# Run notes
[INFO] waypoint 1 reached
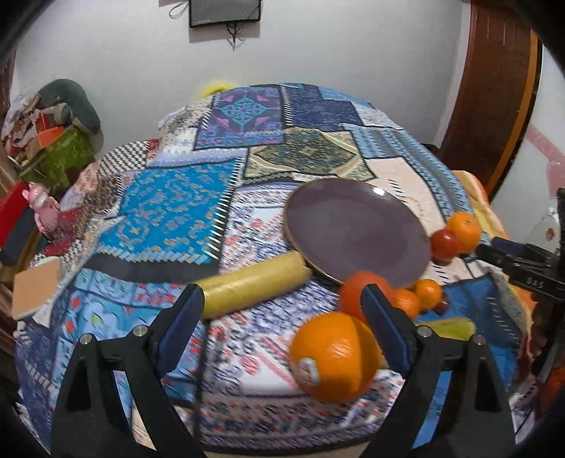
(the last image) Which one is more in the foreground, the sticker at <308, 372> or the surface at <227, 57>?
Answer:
The sticker at <308, 372>.
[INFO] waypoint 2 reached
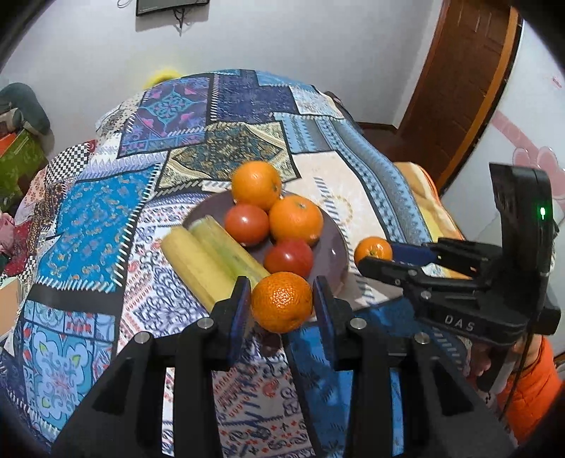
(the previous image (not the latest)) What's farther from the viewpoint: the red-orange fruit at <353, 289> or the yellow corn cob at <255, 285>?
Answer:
The yellow corn cob.
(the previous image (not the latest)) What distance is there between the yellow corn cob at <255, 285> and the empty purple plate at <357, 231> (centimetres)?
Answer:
15.1 centimeters.
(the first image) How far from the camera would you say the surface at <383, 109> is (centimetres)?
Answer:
144.4 centimeters.
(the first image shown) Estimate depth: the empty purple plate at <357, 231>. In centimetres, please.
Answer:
26.0 centimeters.
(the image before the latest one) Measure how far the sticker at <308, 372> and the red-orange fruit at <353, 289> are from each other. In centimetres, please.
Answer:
6.9 centimeters.
